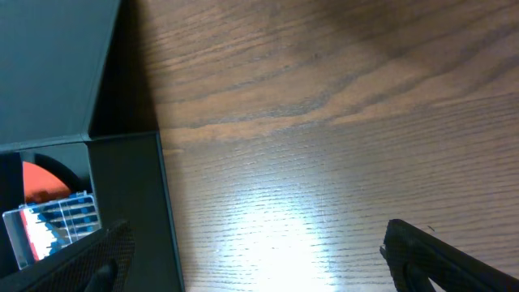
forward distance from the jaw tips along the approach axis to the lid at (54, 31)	7.7 inches
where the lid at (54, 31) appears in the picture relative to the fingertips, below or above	above
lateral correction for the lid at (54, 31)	left 7.6 inches
